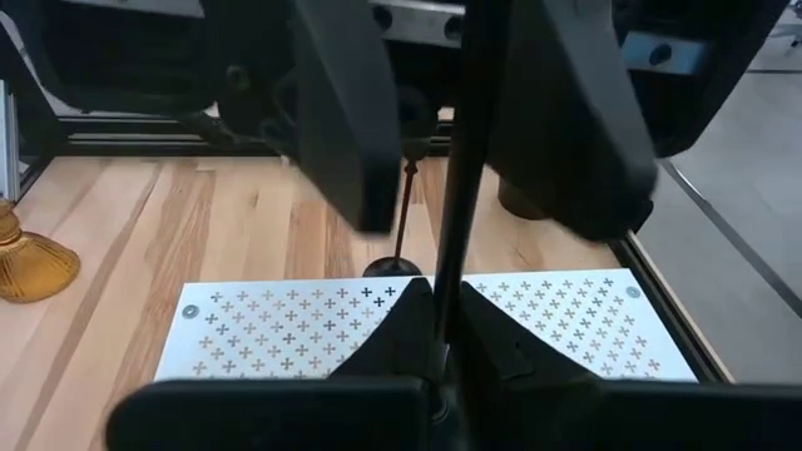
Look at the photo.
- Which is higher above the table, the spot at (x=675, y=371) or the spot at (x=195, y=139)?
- The spot at (x=675, y=371)
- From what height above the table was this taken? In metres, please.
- Roughly 0.363 m
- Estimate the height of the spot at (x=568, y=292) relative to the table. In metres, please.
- Roughly 0.138 m
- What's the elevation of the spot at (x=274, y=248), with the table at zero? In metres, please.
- Roughly 0.000 m
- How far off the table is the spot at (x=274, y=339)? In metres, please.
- Roughly 0.139 m
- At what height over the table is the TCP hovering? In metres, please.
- Roughly 0.273 m
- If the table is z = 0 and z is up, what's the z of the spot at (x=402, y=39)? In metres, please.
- Roughly 0.322 m
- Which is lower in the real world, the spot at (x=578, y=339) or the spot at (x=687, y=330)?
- The spot at (x=687, y=330)
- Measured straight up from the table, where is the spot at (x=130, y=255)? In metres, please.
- Roughly 0.000 m
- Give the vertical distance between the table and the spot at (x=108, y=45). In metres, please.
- Roughly 0.318 m
